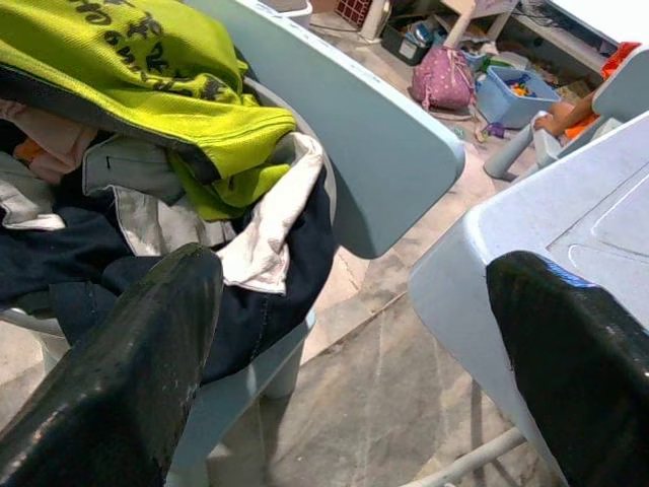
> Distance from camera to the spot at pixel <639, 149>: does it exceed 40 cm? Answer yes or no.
No
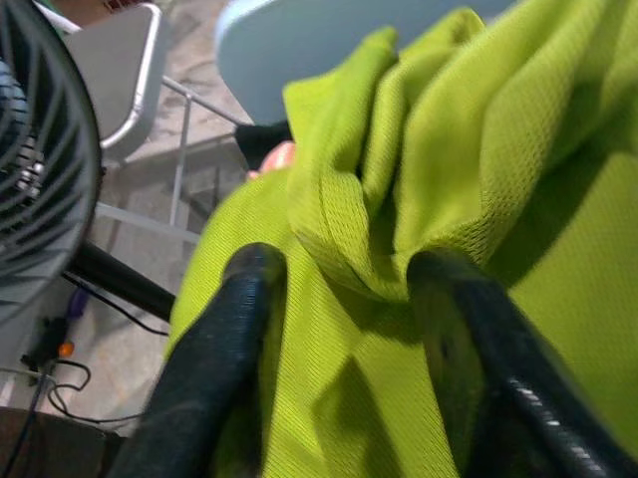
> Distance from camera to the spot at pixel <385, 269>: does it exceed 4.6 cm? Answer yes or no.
Yes
